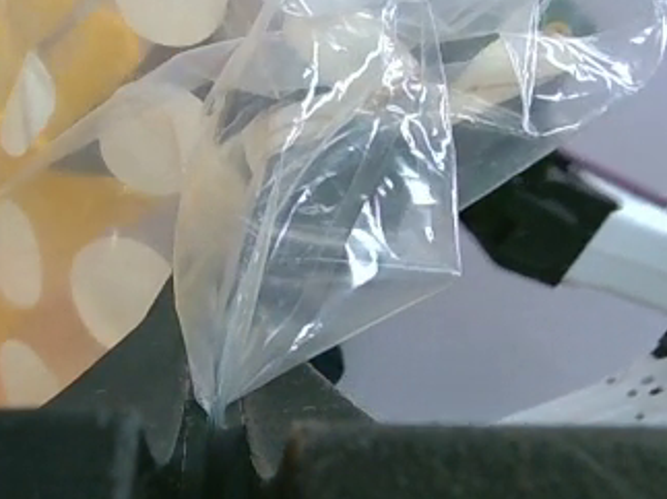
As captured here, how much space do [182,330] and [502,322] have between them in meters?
0.802

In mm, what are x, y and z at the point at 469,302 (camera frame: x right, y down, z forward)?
(139, 53, 880)

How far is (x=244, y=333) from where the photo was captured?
4.15 inches

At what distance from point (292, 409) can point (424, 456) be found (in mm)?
50

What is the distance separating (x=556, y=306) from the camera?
2.862 ft

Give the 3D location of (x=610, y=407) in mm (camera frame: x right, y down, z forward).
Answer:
(179, 102, 568)

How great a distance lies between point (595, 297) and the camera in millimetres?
865

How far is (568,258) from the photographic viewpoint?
1.440 feet

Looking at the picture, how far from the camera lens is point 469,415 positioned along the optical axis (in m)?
0.917

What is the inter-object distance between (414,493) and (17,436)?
1.7 centimetres

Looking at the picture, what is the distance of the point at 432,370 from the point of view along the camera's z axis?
35.69 inches

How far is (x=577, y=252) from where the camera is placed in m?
0.439

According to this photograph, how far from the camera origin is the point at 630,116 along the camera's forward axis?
818 millimetres

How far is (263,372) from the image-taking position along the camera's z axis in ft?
0.310

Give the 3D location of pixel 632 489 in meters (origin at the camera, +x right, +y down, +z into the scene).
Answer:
(0.012, 0.010, 0.036)
